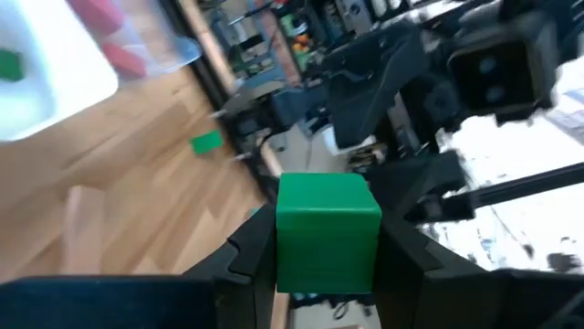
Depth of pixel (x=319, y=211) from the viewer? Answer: 8.4 cm.
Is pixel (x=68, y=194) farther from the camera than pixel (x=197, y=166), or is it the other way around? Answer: Pixel (x=197, y=166).
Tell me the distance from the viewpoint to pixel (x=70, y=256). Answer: 26.7 cm.
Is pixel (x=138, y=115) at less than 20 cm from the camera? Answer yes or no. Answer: No.
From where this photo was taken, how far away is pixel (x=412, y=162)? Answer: 19.9 cm.
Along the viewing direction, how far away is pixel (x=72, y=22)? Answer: 26.5 cm.
